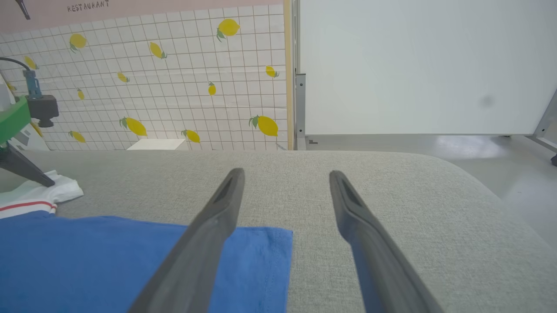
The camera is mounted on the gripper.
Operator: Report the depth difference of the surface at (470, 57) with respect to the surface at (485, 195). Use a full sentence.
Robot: The depth gap between the surface at (485, 195) and the farther surface at (470, 57) is 0.564 meters.
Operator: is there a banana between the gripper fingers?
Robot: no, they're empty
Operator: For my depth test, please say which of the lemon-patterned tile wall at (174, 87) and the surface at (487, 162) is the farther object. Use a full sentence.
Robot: Of the lemon-patterned tile wall at (174, 87) and the surface at (487, 162), the one farther from the camera is the surface at (487, 162).
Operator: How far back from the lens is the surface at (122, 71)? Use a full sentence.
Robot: The distance between the camera and the surface at (122, 71) comes out to 0.833 meters.
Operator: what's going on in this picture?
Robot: two grey gripper fingers reach over a greyish table with a blue cloth on it, with a lemon-print wall and a white panel behind.
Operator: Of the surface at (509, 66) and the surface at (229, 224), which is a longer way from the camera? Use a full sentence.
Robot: From the camera's viewpoint, the farther of the surface at (509, 66) and the surface at (229, 224) is the surface at (509, 66).
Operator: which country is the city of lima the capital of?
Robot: peru
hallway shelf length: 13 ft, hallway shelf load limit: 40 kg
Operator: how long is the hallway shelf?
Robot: the hallway shelf is 13 ft long.
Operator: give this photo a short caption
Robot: gripper over a cloth-draped table
